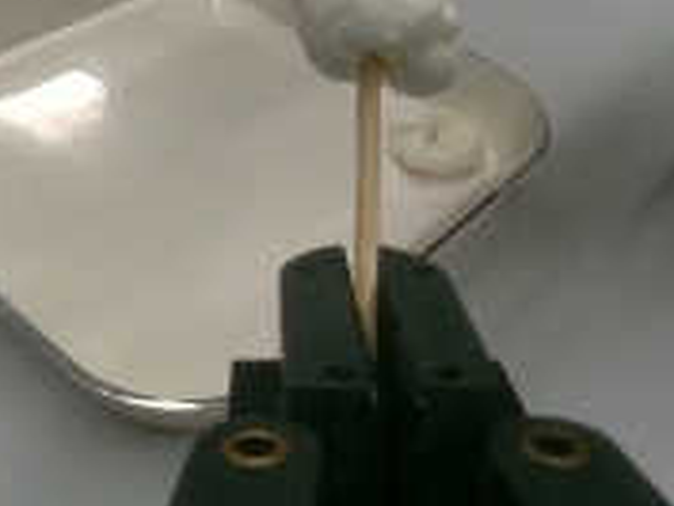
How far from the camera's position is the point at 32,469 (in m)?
0.151

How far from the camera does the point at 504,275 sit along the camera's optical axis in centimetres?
20.8

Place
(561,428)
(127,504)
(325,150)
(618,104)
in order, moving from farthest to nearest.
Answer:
1. (618,104)
2. (325,150)
3. (127,504)
4. (561,428)

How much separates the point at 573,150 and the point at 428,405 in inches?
7.42

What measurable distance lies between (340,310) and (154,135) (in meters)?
0.145

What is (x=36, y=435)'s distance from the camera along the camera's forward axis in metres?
0.156

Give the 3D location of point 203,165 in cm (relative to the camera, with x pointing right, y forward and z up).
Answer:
(-3.5, 21.7, 2.3)

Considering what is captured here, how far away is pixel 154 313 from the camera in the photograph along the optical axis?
7.09 inches

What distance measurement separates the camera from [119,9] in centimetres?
26.4

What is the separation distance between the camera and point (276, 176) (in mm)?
218

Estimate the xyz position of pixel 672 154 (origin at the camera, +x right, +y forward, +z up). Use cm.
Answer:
(9.9, 25.5, 2.9)

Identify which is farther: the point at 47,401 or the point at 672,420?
the point at 672,420

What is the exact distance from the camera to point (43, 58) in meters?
0.240

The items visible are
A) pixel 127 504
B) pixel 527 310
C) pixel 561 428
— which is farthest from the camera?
pixel 527 310

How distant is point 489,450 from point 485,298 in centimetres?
13.3

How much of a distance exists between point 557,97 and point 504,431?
0.215 meters

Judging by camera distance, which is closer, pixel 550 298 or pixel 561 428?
pixel 561 428

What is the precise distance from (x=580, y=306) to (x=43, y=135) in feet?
0.473

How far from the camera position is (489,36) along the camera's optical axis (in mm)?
290

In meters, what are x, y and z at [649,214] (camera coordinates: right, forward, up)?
(0.085, 0.233, 0.010)

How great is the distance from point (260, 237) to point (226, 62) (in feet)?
0.246

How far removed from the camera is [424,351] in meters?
0.083

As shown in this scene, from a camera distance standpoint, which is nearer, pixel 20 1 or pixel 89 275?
pixel 89 275
